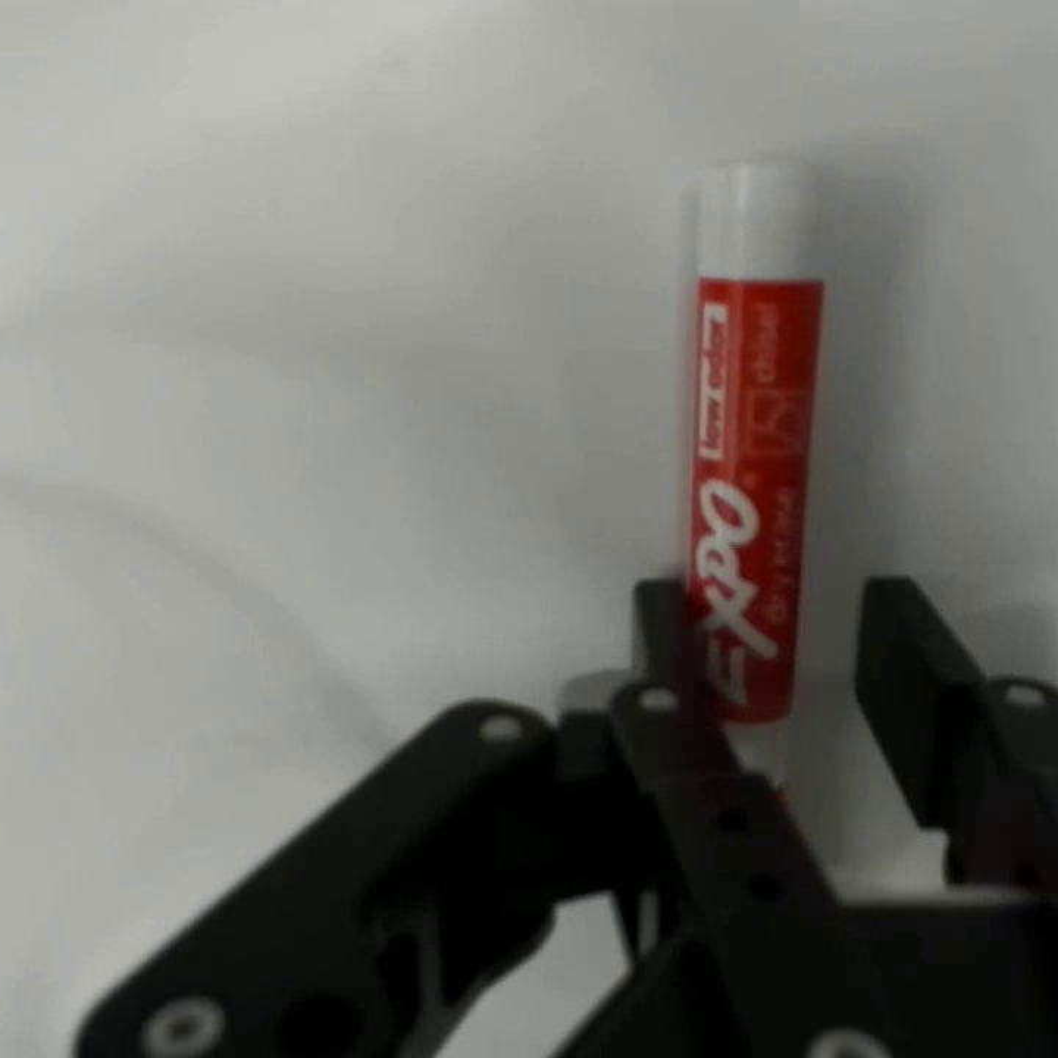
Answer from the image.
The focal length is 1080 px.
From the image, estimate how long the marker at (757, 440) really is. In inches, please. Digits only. 3
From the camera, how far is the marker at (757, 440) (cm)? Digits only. 14
